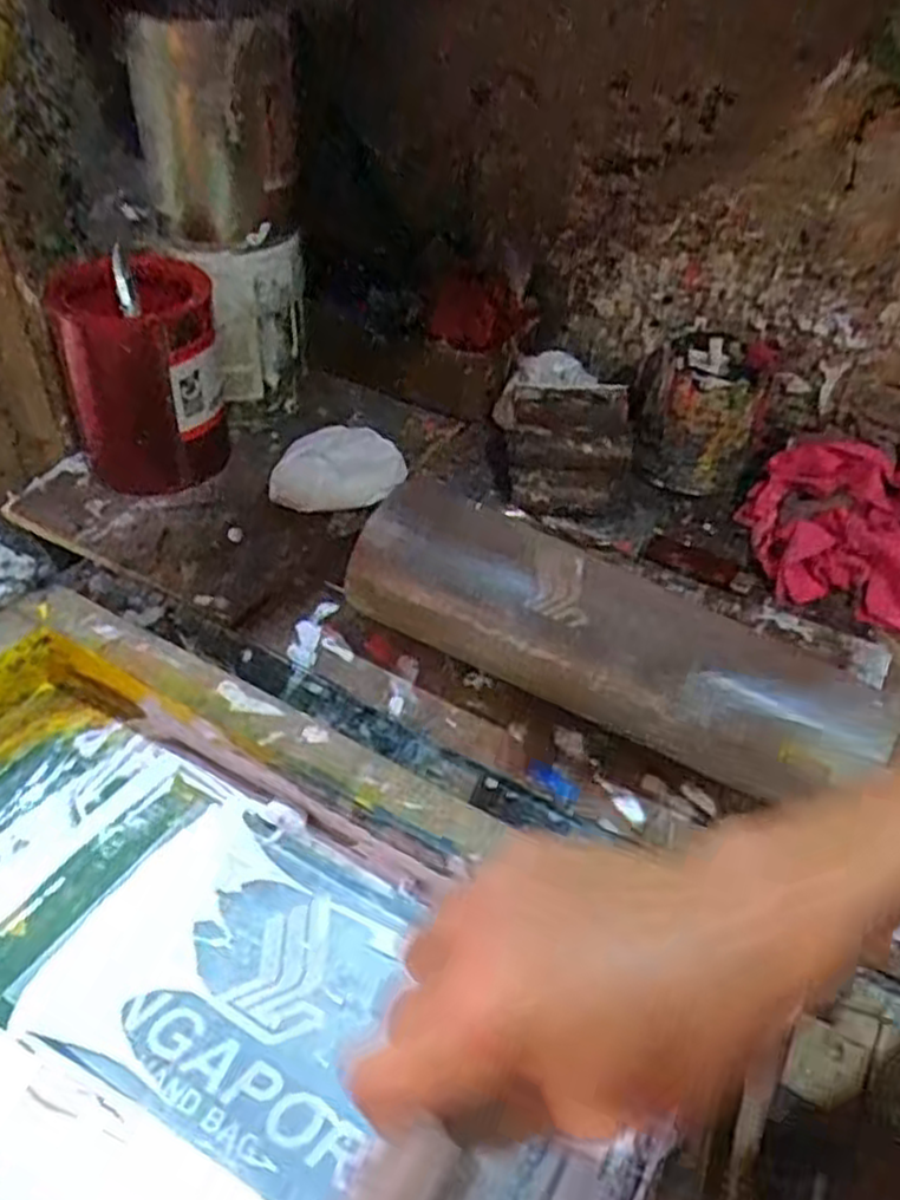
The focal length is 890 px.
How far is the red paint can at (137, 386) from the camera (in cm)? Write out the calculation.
Edges: (142, 250), (142, 497)
Actual size ≈ 17.6 cm
Apparent size = 497 - 250 = 247 px
Distance = focal length × actual size / apparent size = 890 × 17.6 / 247 = 63.4 cm
